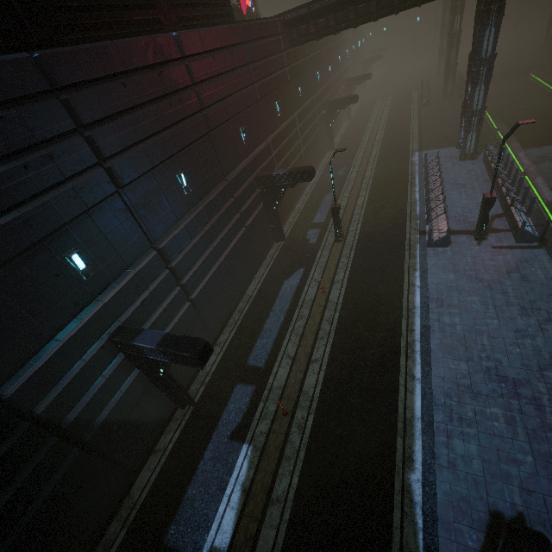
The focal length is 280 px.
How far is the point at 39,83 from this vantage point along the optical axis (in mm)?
6949

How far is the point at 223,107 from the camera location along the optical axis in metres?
13.8

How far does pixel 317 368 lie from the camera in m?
11.6

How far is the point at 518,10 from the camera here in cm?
5112

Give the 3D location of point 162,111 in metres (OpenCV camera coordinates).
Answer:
(-4.28, -6.20, 10.42)

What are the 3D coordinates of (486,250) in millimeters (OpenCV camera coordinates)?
(10748, -1302, 14125)

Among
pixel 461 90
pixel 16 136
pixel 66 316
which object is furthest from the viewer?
pixel 461 90

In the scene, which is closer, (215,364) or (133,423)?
(133,423)

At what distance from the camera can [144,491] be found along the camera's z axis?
31.9 feet

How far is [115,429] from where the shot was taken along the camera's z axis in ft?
30.1

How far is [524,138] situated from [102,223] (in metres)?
33.3

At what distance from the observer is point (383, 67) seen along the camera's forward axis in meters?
64.7

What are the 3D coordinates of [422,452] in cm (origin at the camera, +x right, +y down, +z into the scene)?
(452, 546, 854)

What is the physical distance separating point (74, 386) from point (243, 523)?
6463 millimetres

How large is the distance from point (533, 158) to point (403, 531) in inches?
1069

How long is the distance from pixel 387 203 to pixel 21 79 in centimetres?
1952

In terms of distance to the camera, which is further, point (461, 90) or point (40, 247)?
point (461, 90)

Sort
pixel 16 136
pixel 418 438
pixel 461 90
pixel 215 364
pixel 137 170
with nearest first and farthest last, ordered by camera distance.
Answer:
pixel 16 136, pixel 418 438, pixel 137 170, pixel 215 364, pixel 461 90

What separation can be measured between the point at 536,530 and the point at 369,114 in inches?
1739

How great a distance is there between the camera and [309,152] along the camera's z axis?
84.6ft

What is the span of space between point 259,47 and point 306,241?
12102 mm

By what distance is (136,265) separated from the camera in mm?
9883

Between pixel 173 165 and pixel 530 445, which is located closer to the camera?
pixel 530 445
